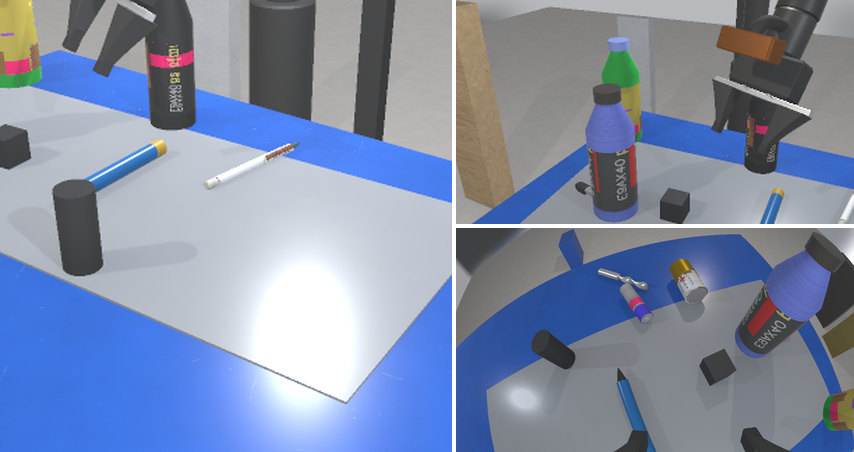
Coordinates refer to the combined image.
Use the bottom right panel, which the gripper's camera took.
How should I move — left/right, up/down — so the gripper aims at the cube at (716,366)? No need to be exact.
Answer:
right: 1 inch, then up: 1 inch
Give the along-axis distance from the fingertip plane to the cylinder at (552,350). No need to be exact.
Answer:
about 3 inches
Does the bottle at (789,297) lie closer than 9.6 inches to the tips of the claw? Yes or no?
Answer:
yes
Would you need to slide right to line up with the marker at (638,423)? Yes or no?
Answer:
no
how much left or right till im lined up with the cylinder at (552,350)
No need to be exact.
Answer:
left: 6 inches
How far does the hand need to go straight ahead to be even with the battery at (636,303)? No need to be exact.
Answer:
about 5 inches
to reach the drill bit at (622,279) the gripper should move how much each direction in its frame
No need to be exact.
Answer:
left: 4 inches, then up: 5 inches, then forward: 7 inches
